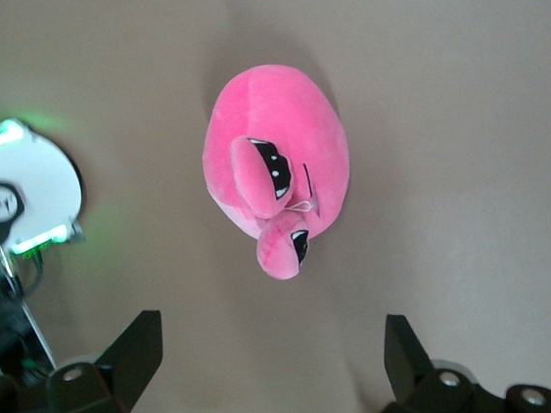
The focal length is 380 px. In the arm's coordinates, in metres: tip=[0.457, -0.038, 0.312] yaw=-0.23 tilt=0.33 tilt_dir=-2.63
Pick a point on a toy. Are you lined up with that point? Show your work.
Toy: pixel (275, 176)
Where the gripper would land: (342, 188)
Offset right in the picture ~ -0.037 m
Offset up in the picture ~ 0.036 m
Picture right, in the arm's axes = (cos(yaw), sin(yaw)) = (cos(-0.23), sin(-0.23)) = (0.974, -0.228)
Picture up, in the arm's axes = (-sin(yaw), cos(yaw)) = (0.228, 0.974)
Move = offset right * picture right + offset up * picture up = -0.037 * (0.974, -0.228) + 0.036 * (0.228, 0.974) = (-0.028, 0.043) m
Target = tip + move = (0.457, -0.038) + (-0.028, 0.043) = (0.429, 0.005) m
Length of the move = sqrt((-0.028)**2 + 0.043**2) = 0.051 m
Lined up (within 0.02 m)? 0.051 >= 0.02, so no
